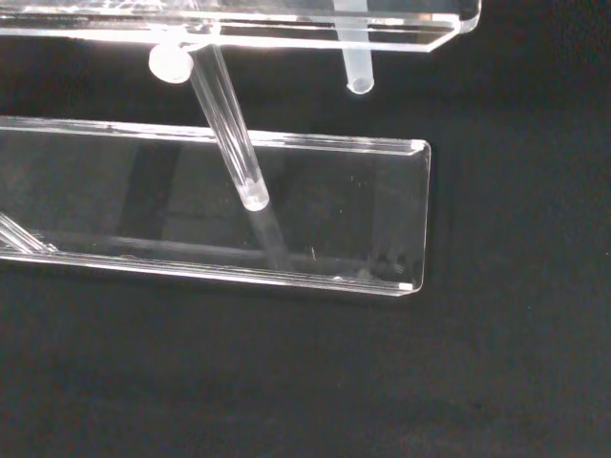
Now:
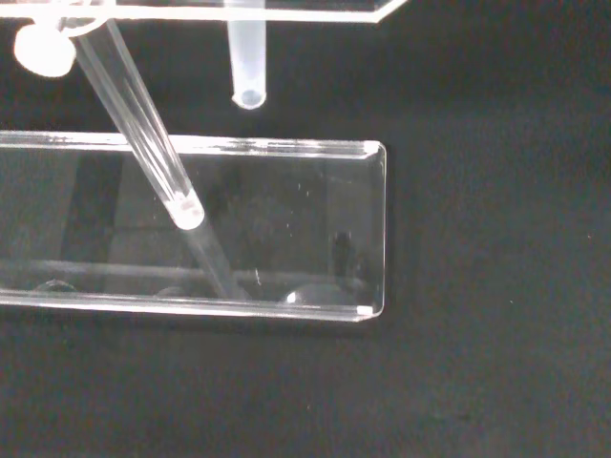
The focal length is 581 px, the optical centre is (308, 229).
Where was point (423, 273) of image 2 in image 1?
[458, 258]
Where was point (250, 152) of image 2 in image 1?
[309, 146]
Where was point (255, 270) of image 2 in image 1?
[311, 248]
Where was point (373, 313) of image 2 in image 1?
[413, 289]
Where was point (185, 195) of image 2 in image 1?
[255, 181]
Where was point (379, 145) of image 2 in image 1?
[425, 143]
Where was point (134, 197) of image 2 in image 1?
[208, 181]
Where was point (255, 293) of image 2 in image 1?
[310, 268]
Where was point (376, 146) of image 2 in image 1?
[422, 144]
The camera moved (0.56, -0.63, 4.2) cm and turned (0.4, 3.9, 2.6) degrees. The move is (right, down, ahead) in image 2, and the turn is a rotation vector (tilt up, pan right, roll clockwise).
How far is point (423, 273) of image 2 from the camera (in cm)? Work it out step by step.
Match in image 1: (458, 258)
Lens distortion: small
Corrected for the turn = (458, 258) rotated by (-0.4, -3.9, -2.6) degrees = (418, 256)
Shift in y = 256 - 273 = -17 px
Pixels from centre = 256 - 229 = 27 px
Depth = (focal length · move down - pixels from centre · move ahead) / shift = (581 · (-0.63) - 27 · 4.2) / (-17) = (-366.03 - 113.4) / (-17) = -479.43 / (-17) = 28.2 cm
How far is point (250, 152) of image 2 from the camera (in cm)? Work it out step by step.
Match in image 1: (309, 146)
Lens distortion: small
Corrected for the turn = (309, 146) rotated by (-0.4, -3.9, -2.6) degrees = (266, 151)
Shift in x = 266 - 250 = 16 px
Pixels from centre = 266 - 308 = -42 px
Depth = (focal length · move right - pixels from centre · move ahead) / shift = (581 · 0.56 - (-42) · 4.2) / 16 = (325.36 - (-176.4)) / 16 = 501.76 / 16 = 31.4 cm
